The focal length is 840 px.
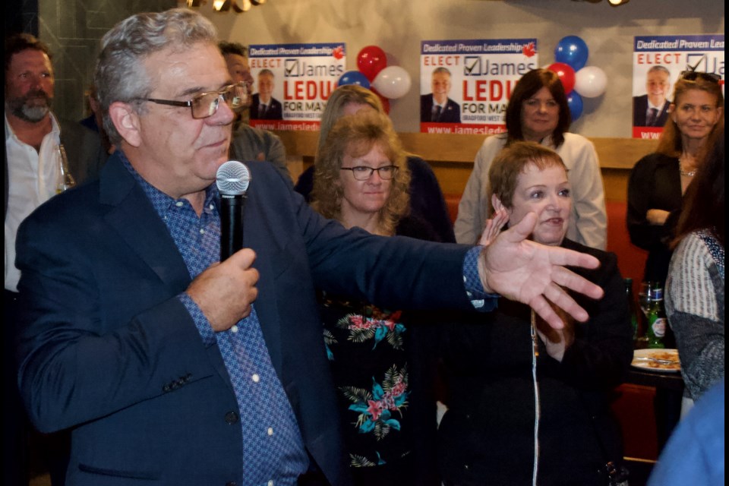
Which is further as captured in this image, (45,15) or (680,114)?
(45,15)

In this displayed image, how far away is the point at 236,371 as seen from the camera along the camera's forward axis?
178 cm

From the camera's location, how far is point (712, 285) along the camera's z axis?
219 cm

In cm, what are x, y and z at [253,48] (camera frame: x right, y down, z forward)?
(-119, -207, 901)

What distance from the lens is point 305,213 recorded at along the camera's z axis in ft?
7.01

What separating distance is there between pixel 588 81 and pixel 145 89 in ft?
19.3

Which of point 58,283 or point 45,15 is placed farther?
point 45,15

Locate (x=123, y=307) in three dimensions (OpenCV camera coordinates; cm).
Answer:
(-49, 13, 171)

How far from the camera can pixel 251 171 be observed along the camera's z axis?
2.05 m

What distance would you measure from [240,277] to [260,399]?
0.29m

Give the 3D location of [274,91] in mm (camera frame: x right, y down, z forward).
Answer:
(-935, -1574, 8758)

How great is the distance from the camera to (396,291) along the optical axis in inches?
76.9

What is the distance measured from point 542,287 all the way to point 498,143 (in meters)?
3.44

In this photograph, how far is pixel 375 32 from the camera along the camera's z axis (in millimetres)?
8508

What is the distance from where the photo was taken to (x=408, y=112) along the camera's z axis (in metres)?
8.34

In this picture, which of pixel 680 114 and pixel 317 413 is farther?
pixel 680 114

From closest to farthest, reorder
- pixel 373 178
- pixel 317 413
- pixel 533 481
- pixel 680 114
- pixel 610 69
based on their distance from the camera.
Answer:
pixel 317 413
pixel 533 481
pixel 373 178
pixel 680 114
pixel 610 69

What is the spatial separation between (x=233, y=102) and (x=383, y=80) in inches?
243

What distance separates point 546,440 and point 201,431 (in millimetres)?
1277

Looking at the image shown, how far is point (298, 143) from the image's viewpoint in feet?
28.4

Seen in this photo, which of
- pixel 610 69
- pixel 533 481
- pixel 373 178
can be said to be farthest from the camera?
pixel 610 69

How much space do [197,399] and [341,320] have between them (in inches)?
49.7

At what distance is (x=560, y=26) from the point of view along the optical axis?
757 centimetres
